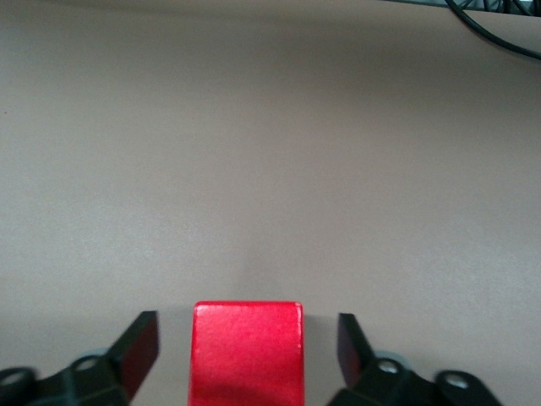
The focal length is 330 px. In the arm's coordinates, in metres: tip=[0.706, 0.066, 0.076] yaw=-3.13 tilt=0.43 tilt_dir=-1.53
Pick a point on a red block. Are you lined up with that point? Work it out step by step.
Red block: at (247, 342)
Where the gripper would land: (251, 323)
Offset right in the image ≈ -0.001 m
Offset up in the image ≈ -0.008 m
Image right, in the arm's axes = (cos(yaw), sin(yaw)) = (cos(-3.13), sin(-3.13)) = (-1.000, -0.012)
Image up, in the arm's axes = (-sin(yaw), cos(yaw)) = (0.012, -1.000)
Move = offset right × image right + offset up × image up = -0.001 × (-1.000, -0.012) + (-0.008) × (0.012, -1.000) = (0.001, 0.008) m
New position = tip + move = (0.706, 0.066) + (0.001, 0.008) = (0.707, 0.074) m
Distance to move = √(0.001² + 0.008²) = 0.008 m
Lined up (within 0.02 m)? 0.008 < 0.02, so yes
